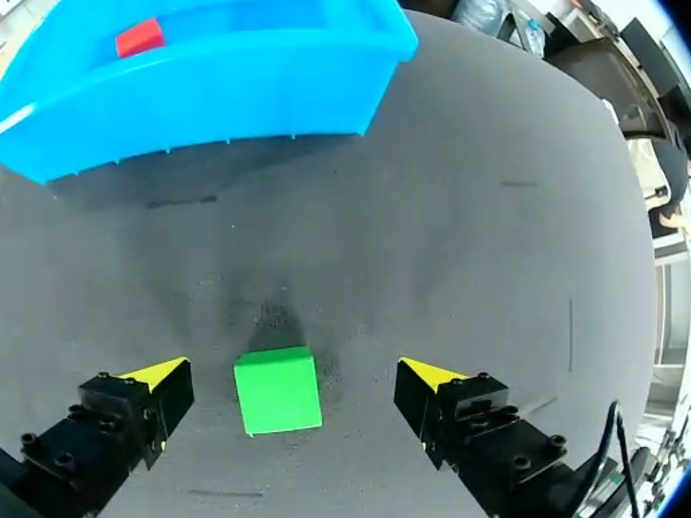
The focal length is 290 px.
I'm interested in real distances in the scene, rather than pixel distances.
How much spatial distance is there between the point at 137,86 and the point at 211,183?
6.2 cm

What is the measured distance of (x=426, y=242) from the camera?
0.139 meters

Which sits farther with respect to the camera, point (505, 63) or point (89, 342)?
point (505, 63)

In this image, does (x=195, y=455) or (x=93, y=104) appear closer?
(x=93, y=104)

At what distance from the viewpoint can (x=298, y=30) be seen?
6.7 centimetres

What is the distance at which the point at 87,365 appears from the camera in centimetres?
9.5

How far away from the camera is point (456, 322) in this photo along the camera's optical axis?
0.136 m

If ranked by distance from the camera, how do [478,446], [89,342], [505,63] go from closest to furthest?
[478,446] < [89,342] < [505,63]

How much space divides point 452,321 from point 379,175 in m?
0.083

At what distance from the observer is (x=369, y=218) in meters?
0.135

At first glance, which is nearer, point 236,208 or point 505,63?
point 236,208

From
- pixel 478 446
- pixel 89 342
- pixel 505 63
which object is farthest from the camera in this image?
pixel 505 63

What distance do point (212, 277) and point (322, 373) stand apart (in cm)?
6.6

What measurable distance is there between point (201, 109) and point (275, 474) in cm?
17.4

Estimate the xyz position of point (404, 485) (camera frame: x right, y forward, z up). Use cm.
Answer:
(3.8, 11.7, -12.3)

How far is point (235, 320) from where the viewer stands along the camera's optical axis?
0.380 ft

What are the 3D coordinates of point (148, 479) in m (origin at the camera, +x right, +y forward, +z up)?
(-0.102, 0.091, -0.124)

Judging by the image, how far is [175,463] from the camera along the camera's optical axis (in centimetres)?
9.7

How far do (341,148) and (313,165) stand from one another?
0.060ft

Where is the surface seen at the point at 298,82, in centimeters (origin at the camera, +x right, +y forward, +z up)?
(-1.6, 9.4, 6.9)

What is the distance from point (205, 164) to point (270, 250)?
56mm

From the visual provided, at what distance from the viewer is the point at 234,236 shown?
0.397 feet

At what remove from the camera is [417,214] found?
5.52 inches
